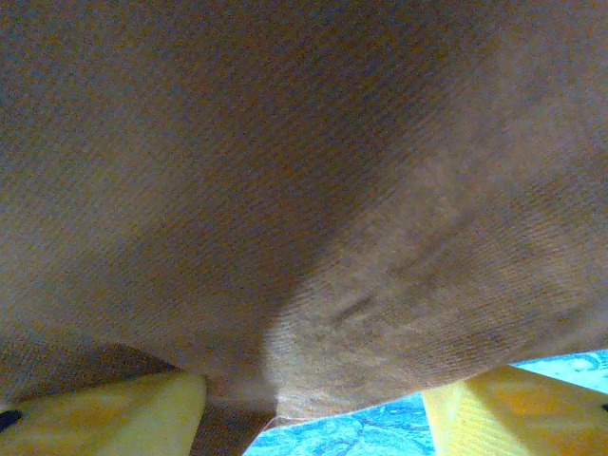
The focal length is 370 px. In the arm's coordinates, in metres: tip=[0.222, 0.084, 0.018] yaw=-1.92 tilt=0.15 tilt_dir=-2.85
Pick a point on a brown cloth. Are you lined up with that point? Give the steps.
Brown cloth: pixel (284, 191)
Going straight down, the gripper lands at: (309, 368)
Gap right in the image ≈ -0.004 m
Gap up in the image ≈ 0.053 m
Image right, in the arm's axes = (cos(yaw), sin(yaw)) = (cos(-1.92), sin(-1.92)) = (-0.342, -0.940)
Image up, in the arm's axes = (-sin(yaw), cos(yaw)) = (0.940, -0.342)
Move = gap right * image right + gap up * image up = -0.004 * (-0.342, -0.940) + 0.053 * (0.940, -0.342) = (0.051, -0.014) m
Target = tip + move = (0.222, 0.084) + (0.051, -0.014) = (0.273, 0.070) m
Length of the move = sqrt(0.051^2 + (-0.014)^2) = 0.053 m
Lined up (within 0.02 m)? 0.053 >= 0.02, so no
